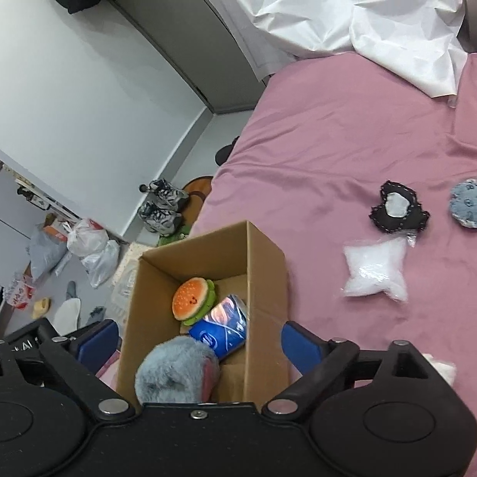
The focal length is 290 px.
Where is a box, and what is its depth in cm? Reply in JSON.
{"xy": [264, 378], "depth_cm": 20.8}
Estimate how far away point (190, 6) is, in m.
0.895
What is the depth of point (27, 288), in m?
1.904
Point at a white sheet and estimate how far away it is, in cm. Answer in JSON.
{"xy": [279, 32], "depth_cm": 46.3}
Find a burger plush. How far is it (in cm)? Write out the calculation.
Location: (194, 298)
Edge pixels: (174, 315), (214, 284)
Apparent size = sqrt((214 - 174)^2 + (315 - 284)^2) = 51 px
Actual size ≈ 6.1 cm
Distance from the camera = focal length * actual size / apparent size = 290 * 6.1 / 51 = 34.7 cm
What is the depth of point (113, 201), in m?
1.315
